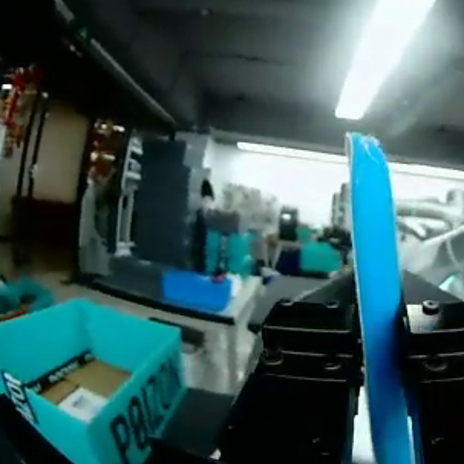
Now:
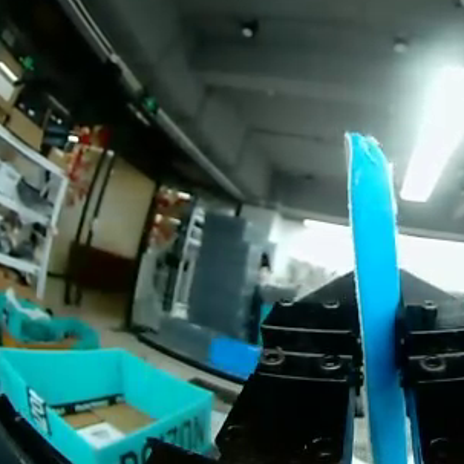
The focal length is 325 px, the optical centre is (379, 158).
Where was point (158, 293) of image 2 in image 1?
[100, 235]
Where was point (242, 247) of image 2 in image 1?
[183, 173]
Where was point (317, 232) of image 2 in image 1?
[251, 154]
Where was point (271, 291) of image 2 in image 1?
[214, 217]
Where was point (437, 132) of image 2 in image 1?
[376, 50]
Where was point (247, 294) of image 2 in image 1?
[191, 222]
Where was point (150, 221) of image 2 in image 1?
[87, 159]
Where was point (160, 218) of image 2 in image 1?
[95, 155]
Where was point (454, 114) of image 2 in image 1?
[394, 33]
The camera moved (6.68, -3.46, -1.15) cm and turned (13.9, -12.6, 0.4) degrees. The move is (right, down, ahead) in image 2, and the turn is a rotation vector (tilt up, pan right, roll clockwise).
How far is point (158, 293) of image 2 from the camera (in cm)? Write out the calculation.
Same point in image 1: (100, 235)
Lens distortion: too large to triangulate
Depth by eye ~ 366.3 cm
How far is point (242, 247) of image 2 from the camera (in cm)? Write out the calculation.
Same point in image 1: (183, 173)
Lens distortion: too large to triangulate
Depth by eye ~ 191.1 cm
